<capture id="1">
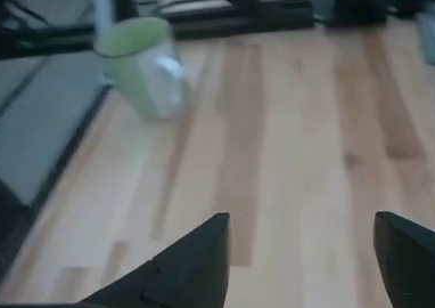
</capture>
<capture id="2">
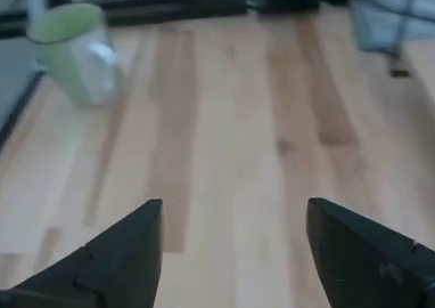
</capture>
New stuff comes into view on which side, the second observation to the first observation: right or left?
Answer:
Left.
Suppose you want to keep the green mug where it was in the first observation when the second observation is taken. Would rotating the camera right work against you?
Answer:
Yes.
